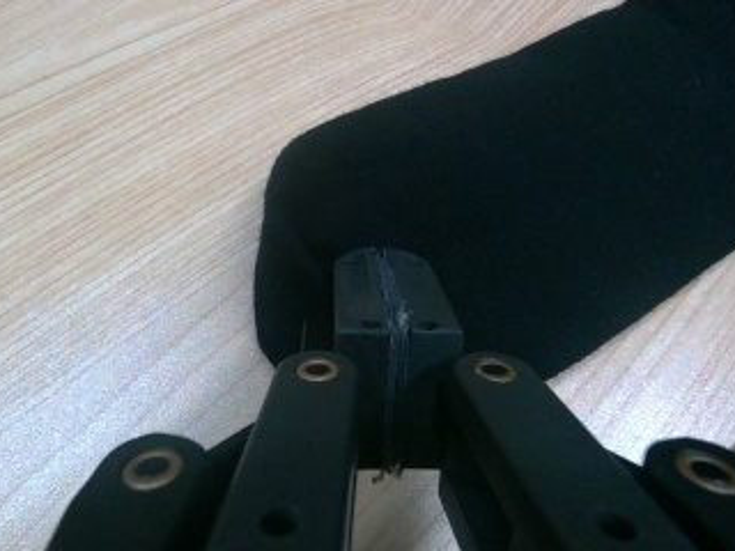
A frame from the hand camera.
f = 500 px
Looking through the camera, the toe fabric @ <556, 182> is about 5.2 inches away.
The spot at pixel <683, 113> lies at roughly 5.8 inches from the camera.
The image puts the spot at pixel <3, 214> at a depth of 4.6 inches.
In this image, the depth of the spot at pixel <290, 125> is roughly 5.4 inches.
